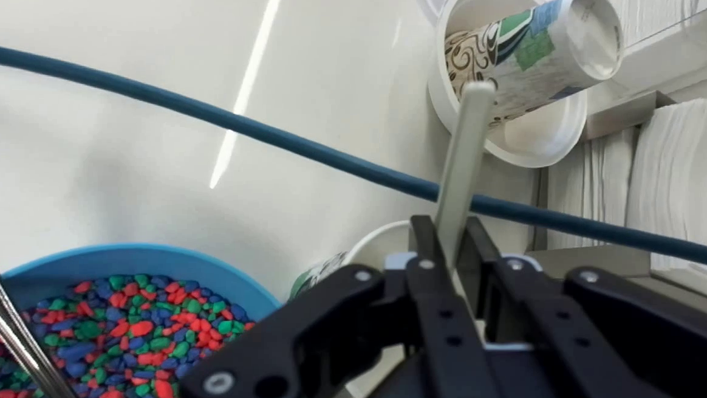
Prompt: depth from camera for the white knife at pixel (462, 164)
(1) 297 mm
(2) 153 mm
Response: (2)

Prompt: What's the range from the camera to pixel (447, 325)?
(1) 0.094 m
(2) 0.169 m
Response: (1)

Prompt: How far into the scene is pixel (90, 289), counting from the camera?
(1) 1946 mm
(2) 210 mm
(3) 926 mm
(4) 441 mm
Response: (2)

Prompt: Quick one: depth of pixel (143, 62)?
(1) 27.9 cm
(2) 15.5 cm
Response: (1)

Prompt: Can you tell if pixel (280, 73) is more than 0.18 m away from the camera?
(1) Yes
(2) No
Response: (1)

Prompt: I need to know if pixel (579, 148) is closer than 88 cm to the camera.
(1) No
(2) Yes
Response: (2)

